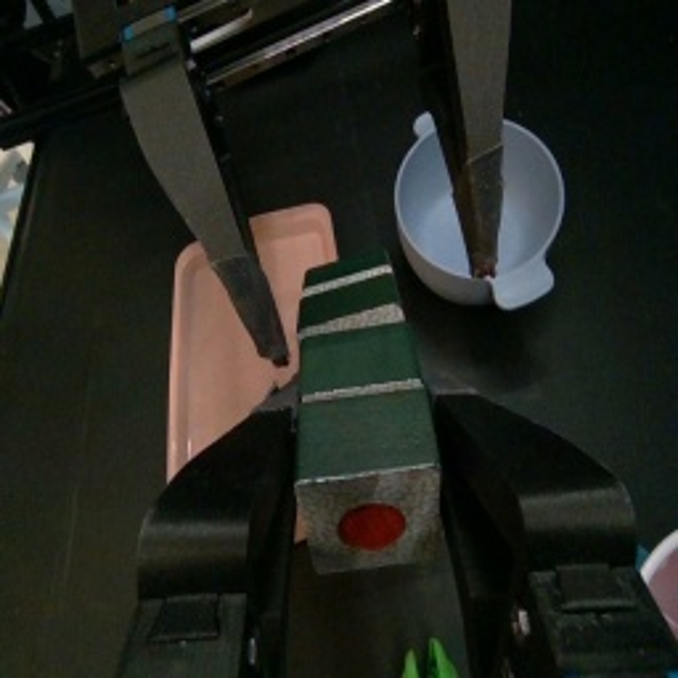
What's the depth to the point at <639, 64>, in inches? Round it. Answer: 16 inches.
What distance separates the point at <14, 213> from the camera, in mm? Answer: 469 millimeters.
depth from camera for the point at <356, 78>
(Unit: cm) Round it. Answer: 46 centimeters.
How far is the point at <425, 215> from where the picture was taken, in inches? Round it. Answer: 14 inches.
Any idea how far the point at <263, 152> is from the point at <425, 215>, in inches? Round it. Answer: 7 inches.
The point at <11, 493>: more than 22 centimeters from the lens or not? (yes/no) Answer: Yes.
